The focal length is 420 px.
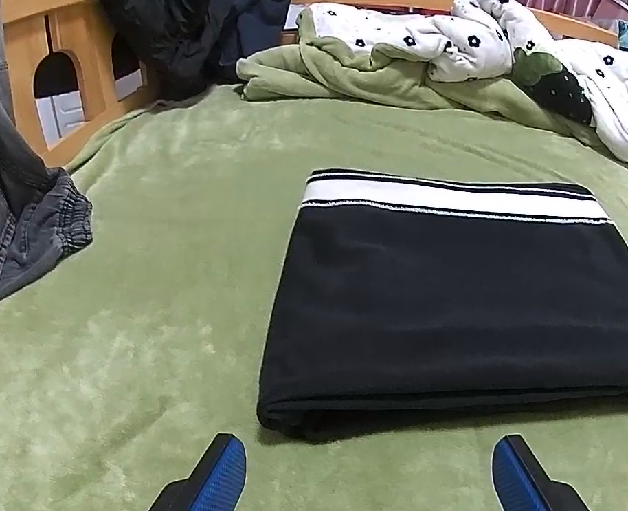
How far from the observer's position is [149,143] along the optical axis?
729 millimetres

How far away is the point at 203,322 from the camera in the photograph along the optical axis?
35.5 cm

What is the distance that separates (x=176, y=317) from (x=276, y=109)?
60.1cm

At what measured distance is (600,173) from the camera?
62.7 cm

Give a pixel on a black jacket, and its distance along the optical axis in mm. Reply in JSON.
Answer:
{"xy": [156, 12], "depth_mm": 741}

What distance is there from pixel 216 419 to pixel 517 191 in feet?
1.18

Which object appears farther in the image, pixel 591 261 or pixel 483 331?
pixel 591 261

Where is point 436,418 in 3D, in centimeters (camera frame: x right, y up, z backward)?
(8.4, -11.1, -26.7)

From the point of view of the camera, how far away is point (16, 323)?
35.6 cm

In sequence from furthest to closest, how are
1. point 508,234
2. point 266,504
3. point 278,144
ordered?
point 278,144 > point 508,234 > point 266,504

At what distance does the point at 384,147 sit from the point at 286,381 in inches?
19.39

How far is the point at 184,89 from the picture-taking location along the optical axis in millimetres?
923

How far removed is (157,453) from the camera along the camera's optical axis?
25.1 cm

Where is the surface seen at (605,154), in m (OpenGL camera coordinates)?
(0.591, 0.241, -0.717)

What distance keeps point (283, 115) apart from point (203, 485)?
787mm

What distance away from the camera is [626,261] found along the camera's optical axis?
327 millimetres

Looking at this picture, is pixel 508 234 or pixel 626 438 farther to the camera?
pixel 508 234

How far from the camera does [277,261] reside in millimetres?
422
